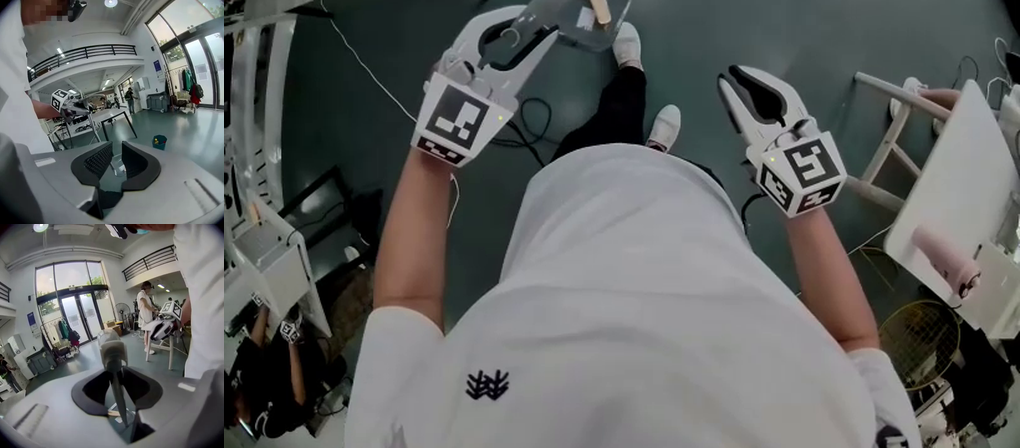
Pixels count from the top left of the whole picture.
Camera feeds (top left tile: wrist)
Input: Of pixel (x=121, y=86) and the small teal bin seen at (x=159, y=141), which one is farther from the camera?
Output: pixel (x=121, y=86)
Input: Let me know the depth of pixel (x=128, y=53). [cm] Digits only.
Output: 254.2
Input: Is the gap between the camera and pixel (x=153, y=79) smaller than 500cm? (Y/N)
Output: Y
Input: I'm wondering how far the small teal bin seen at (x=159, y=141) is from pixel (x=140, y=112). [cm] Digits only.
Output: 232.8
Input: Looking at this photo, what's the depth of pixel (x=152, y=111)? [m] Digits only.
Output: 2.576
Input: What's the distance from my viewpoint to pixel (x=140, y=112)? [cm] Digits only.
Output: 304.9
